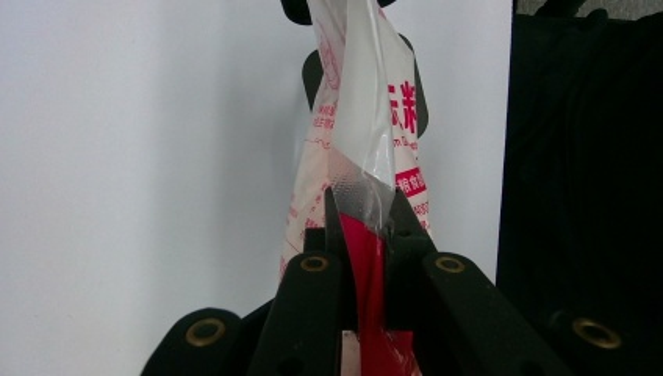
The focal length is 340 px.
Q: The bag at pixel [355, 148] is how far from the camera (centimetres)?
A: 9.4 centimetres
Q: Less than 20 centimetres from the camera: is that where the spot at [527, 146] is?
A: No
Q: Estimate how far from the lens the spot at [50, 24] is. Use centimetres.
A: 31.1 centimetres
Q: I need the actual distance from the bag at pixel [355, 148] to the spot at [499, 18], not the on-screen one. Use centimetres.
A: 27.4 centimetres
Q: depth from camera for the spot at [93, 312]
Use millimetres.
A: 329 millimetres
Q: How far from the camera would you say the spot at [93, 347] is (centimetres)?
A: 33.1 centimetres
